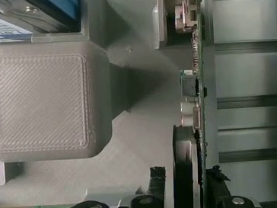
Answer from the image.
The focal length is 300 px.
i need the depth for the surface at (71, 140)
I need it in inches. approximately 2.9 inches
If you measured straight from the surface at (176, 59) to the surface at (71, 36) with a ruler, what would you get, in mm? approximately 74 millimetres
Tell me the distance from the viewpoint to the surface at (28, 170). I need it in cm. approximately 22.1 centimetres
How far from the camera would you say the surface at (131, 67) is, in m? approximately 0.212 metres
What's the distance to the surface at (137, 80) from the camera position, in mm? approximately 212 millimetres
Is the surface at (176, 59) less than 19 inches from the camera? yes
